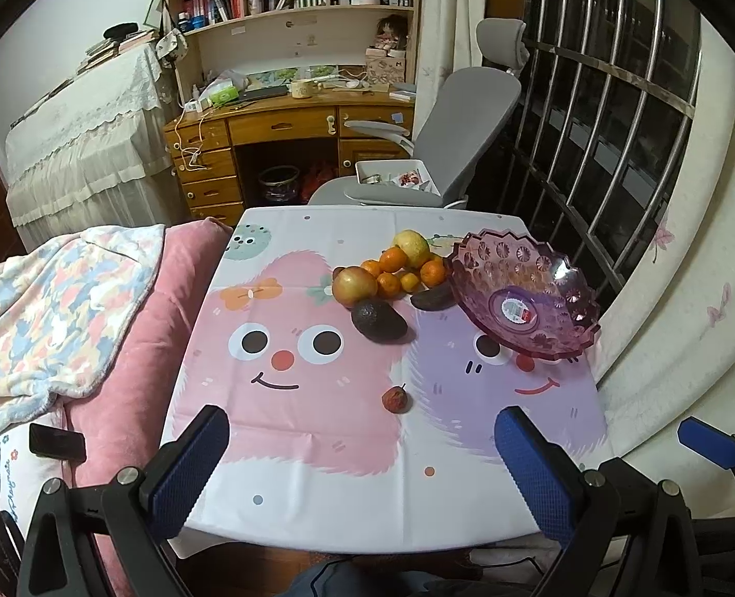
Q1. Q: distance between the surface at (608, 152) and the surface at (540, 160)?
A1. 30.0 centimeters.

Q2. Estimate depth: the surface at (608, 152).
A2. 49.2 centimeters.

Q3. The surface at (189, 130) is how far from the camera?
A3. 115.3 centimeters.

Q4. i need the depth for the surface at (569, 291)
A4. 49.3 centimeters.

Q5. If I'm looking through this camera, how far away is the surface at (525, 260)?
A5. 54.7 centimeters.

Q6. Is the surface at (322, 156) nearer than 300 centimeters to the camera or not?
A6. Yes.

